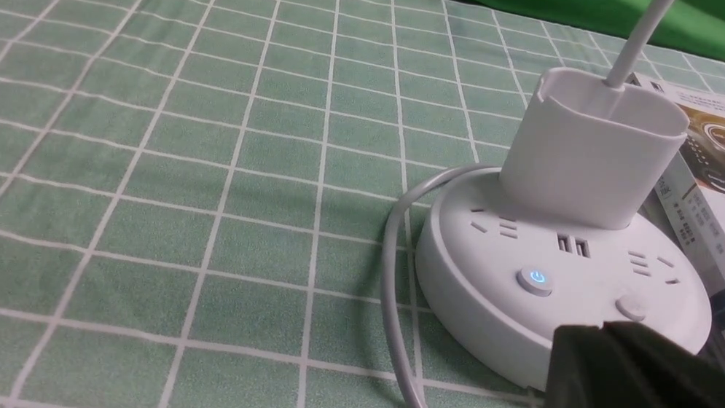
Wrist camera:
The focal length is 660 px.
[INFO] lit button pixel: column 534, row 280
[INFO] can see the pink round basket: NO
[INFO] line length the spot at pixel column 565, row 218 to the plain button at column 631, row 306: 0.059 m
